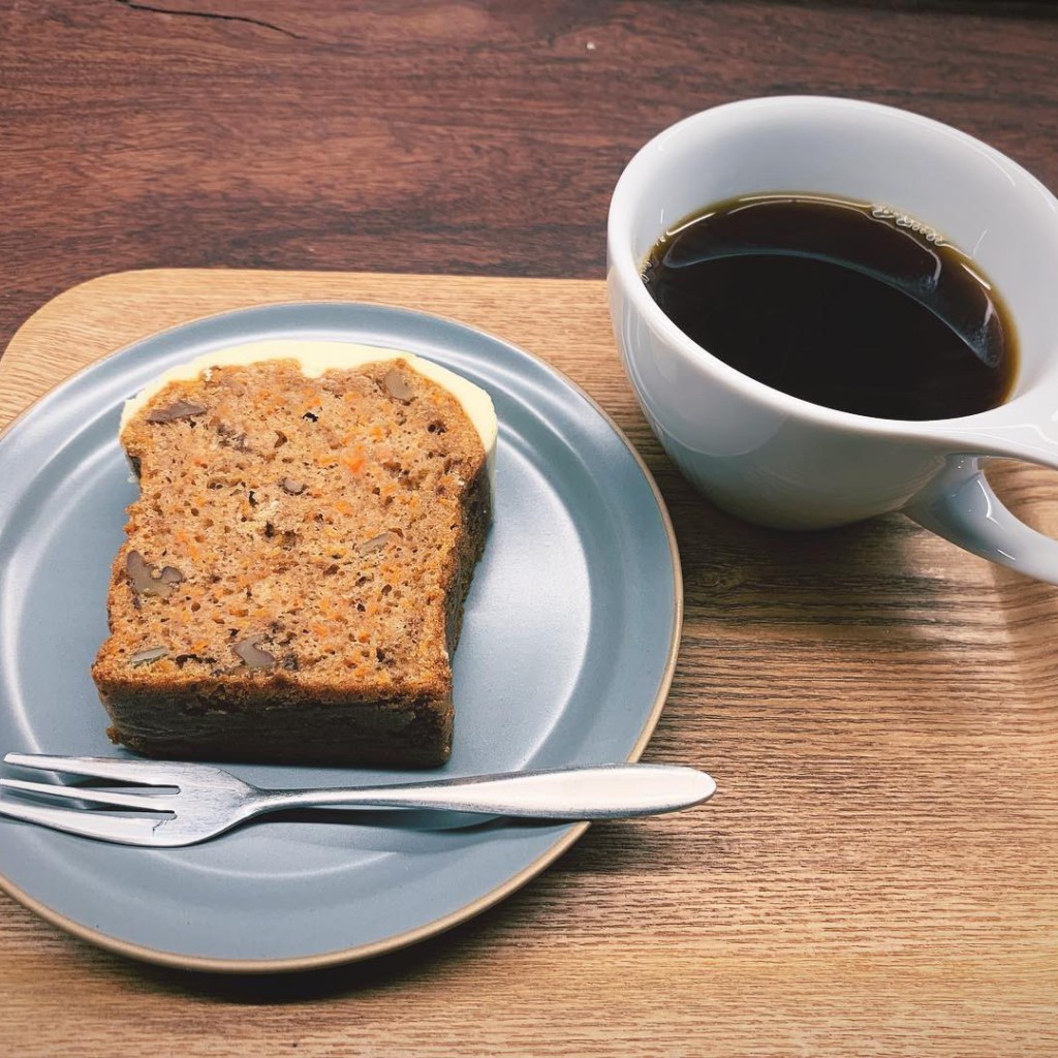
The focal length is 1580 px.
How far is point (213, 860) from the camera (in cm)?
29.4
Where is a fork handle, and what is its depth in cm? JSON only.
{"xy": [529, 792], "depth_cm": 29.4}
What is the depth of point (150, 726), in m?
0.309
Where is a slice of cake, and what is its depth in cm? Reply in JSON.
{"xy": [296, 557], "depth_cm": 31.9}
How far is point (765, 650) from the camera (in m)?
0.337
